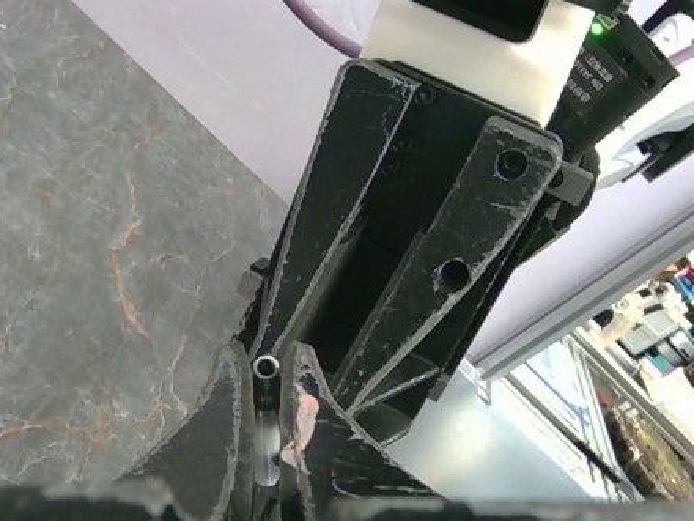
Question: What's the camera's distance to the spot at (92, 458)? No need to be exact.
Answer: Approximately 37 cm

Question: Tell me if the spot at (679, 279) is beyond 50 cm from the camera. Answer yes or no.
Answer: Yes

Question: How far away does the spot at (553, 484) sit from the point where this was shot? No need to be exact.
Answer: Approximately 82 cm

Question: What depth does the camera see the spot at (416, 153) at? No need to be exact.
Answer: Approximately 19 cm

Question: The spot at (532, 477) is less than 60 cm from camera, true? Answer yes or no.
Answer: No

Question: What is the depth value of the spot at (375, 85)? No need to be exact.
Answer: Approximately 19 cm

